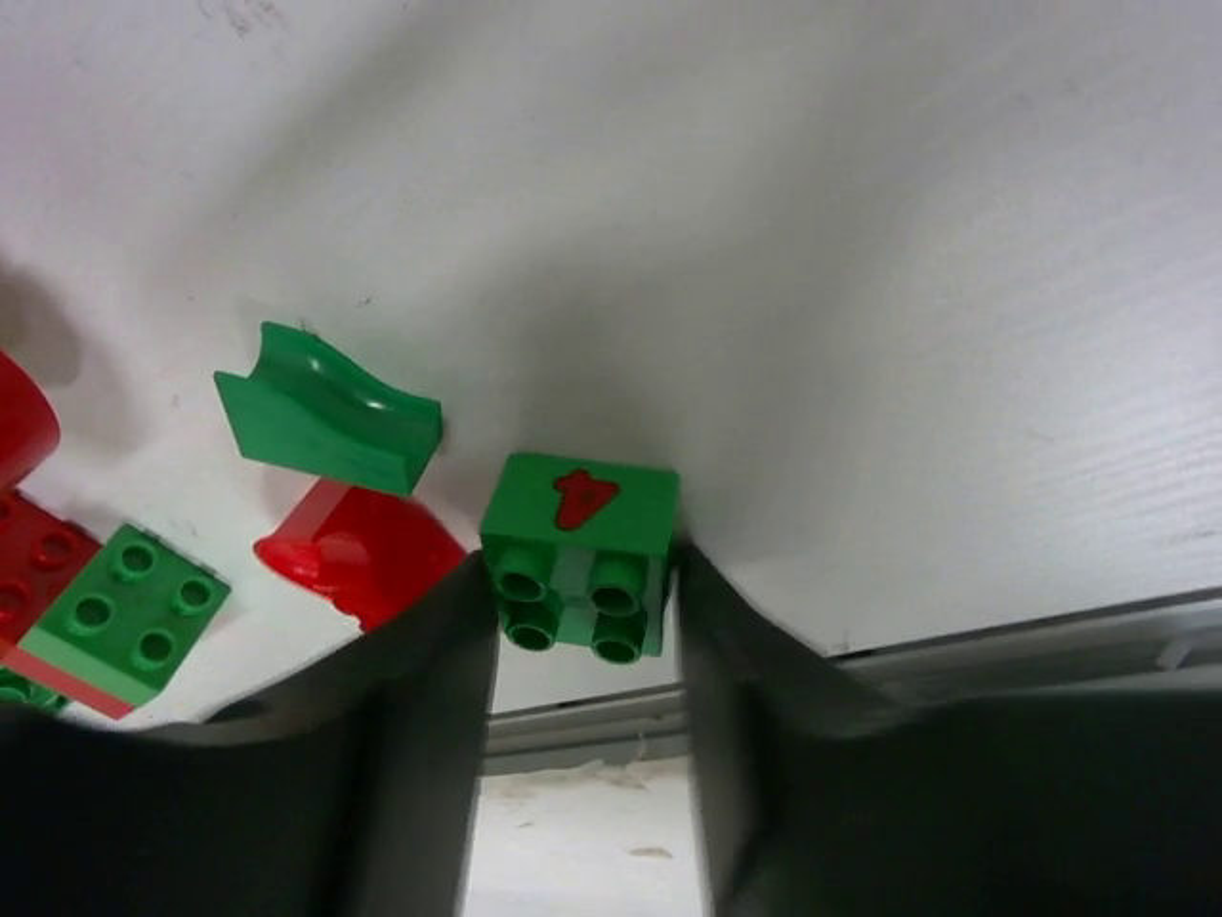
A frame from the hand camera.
Going sideways from the right border of the picture to the small green lego at (575,533), would the path cross the green brick at (128,619)'s horizontal position? no
To crop this photo so the small green lego at (575,533) is cut out but the green brick at (128,619) stays in, which side should be trimmed: left or right? right
